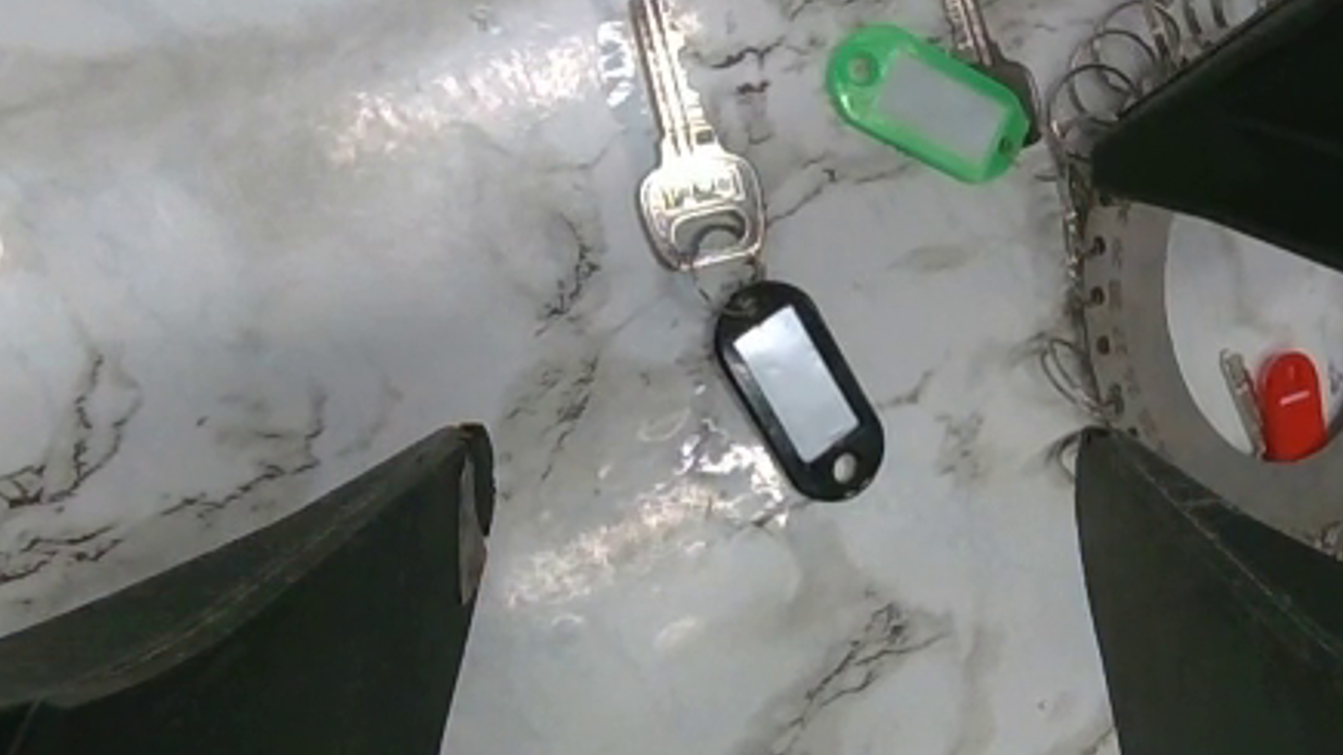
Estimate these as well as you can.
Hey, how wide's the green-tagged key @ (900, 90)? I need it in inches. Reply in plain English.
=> The green-tagged key @ (900, 90) has a width of 0.9 in.
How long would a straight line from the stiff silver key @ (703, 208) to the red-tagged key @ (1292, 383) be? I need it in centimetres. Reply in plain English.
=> Straight-line distance, the stiff silver key @ (703, 208) to the red-tagged key @ (1292, 383): 17.2 cm.
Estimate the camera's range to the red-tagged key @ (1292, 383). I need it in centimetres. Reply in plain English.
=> The red-tagged key @ (1292, 383) sits 31.5 cm from the camera.
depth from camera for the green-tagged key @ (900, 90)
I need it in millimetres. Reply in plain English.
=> From where the picture was taken, the green-tagged key @ (900, 90) is about 253 mm away.
